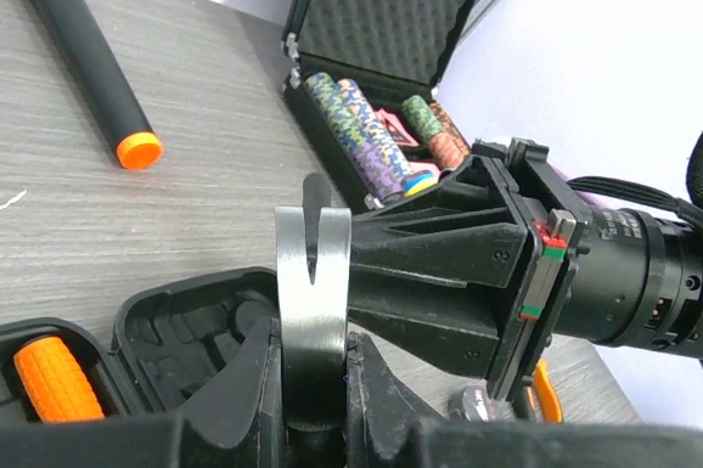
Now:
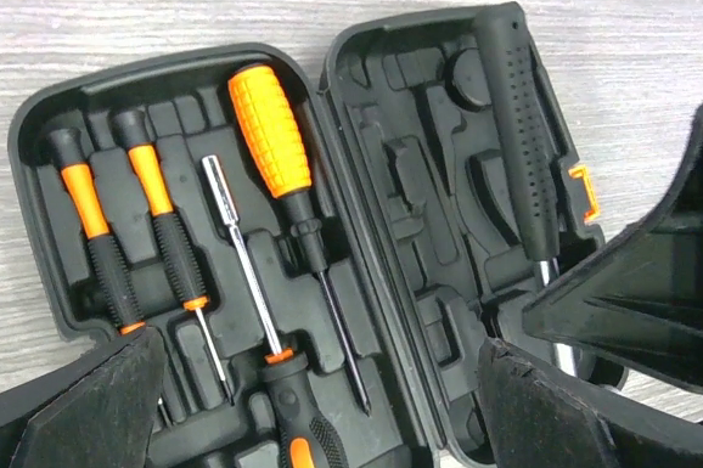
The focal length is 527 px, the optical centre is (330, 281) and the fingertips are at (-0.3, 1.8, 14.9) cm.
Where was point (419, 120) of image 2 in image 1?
[212, 366]
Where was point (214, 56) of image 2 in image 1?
out of view
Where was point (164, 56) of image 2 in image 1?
out of view
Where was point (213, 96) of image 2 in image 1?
out of view
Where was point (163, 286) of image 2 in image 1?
out of view
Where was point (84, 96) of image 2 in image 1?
out of view
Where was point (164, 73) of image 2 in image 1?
out of view
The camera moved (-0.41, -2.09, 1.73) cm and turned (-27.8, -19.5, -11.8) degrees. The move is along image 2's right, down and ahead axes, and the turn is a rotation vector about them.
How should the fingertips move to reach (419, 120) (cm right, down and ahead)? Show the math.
Match in image 1: (212, 366)
Lens distortion: small
Without the rotation = (212, 366) rotated by (27.8, 19.5, 11.8) degrees = (407, 95)
Disparity in y = 95 - 120 = -25 px
Pixels from centre = 95 - 281 = -186 px
Depth = (focal length · move down - pixels from centre · move ahead) / disparity = (527 · (-2.09) - (-186) · 1.73) / (-25) = (-1101.43 - (-321.78)) / (-25) = -779.65 / (-25) = 31.2 cm
Right of the camera = (x - centre x) · depth / focal length = (419 - 330) · 31.2 / 527 = 5.3 cm
Down from the camera = (y - centre y) · depth / focal length = (120 - 281) · 31.2 / 527 = -9.5 cm
Offset = (right, down, depth) - fingertips = (5.3, -9.5, 31.2) - (-0.3, 1.8, 14.9) = (5.6, -11.3, 16.3) cm
Would the fingertips close on that exact spot? no
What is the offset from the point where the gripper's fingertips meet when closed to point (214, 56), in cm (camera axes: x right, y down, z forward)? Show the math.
Match in image 1: out of view, so can't triangulate
Estimated depth ≈ 24.8 cm
Right of the camera = (x - centre x) · depth / focal length = (214 - 330) · 24.8 / 527 = -5.5 cm
Down from the camera = (y - centre y) · depth / focal length = (56 - 281) · 24.8 / 527 = -10.6 cm
Offset = (right, down, depth) - fingertips = (-5.5, -10.6, 24.8) - (-0.3, 1.8, 14.9) = (-5.2, -12.4, 9.9) cm
Would the fingertips close on that exact spot? no
